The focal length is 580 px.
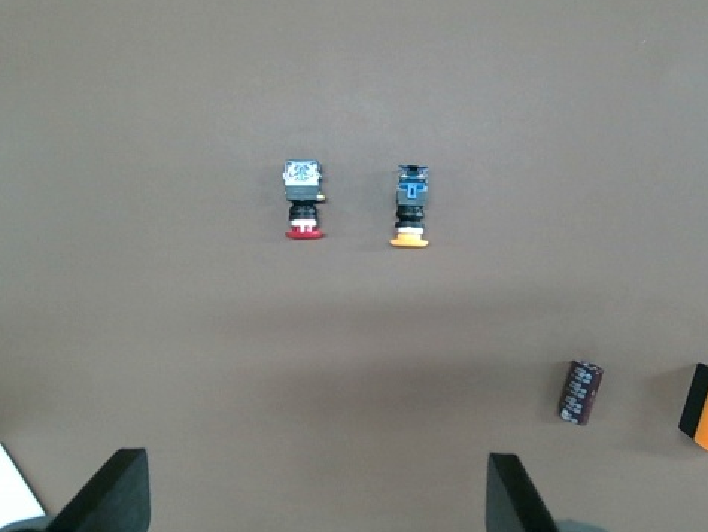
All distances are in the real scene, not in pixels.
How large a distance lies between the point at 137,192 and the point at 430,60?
1.103 feet

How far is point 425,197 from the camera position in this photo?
0.57 meters

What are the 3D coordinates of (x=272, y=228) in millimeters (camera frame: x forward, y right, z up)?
(612, -87, 40)

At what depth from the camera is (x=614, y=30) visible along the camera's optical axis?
57.5cm

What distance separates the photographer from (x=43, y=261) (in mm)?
626

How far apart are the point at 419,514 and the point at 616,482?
8.58 inches

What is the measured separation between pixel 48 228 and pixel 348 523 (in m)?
0.46

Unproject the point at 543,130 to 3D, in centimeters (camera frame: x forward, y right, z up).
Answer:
(58.9, 19.5, 14.0)

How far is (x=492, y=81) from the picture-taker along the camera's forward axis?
58.6cm

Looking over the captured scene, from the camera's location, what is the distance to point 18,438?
649 millimetres

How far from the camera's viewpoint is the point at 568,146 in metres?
0.59

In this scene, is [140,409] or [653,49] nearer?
[653,49]

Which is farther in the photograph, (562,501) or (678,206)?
(562,501)

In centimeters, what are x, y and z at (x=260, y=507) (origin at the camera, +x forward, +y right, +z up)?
(64.6, -10.5, -26.9)

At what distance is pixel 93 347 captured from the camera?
2.080 feet

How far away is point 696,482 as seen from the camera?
2.040 ft

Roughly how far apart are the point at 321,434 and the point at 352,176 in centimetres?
28.2

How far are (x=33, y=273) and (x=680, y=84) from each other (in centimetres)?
71.1

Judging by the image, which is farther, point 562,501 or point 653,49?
point 562,501

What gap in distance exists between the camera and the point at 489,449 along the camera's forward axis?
628 millimetres

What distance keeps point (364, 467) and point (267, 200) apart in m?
0.31
